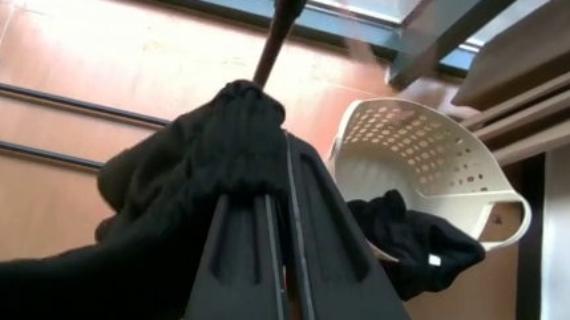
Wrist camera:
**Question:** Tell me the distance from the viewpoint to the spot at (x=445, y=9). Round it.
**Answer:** 120 cm.

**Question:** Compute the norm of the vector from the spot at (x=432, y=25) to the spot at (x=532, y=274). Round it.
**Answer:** 82 cm.

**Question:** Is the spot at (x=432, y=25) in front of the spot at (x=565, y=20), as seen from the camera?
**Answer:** No.

